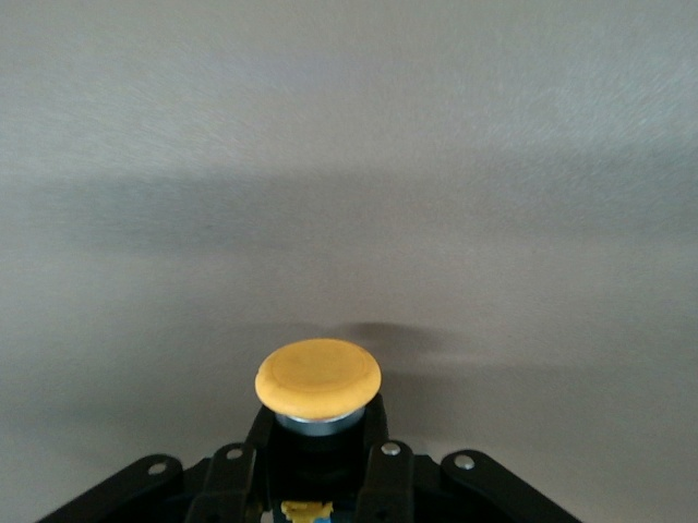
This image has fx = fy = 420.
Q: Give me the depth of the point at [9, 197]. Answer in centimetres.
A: The point at [9, 197] appears at a camera distance of 17.7 cm.
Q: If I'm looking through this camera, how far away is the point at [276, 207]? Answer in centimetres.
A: The z-distance from the camera to the point at [276, 207] is 16.5 cm.
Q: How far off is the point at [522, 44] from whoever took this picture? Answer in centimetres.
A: The point at [522, 44] is at a depth of 14.1 cm.
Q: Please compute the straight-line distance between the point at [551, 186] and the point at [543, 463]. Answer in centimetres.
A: The distance separating the point at [551, 186] and the point at [543, 463] is roughly 11.5 cm.
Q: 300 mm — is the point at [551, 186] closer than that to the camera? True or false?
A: True
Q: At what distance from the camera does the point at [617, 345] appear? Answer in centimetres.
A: The point at [617, 345] lies at roughly 16.1 cm from the camera.
